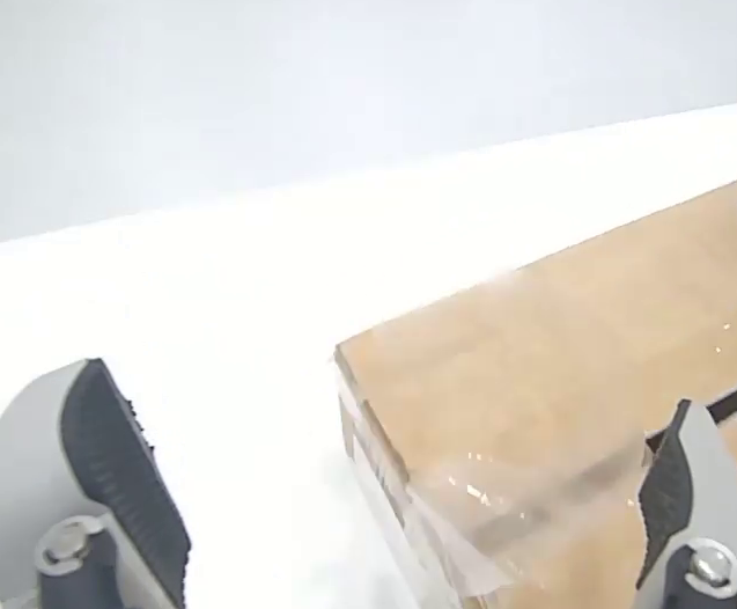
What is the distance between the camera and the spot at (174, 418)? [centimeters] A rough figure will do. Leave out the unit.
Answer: 43
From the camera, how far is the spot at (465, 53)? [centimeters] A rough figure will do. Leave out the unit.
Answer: 176
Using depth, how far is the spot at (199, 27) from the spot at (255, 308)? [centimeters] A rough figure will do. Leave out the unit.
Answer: 156
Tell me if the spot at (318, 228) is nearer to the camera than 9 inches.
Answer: no
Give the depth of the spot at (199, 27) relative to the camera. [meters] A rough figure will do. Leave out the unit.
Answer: 1.76
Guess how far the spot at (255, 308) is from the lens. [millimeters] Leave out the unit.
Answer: 489
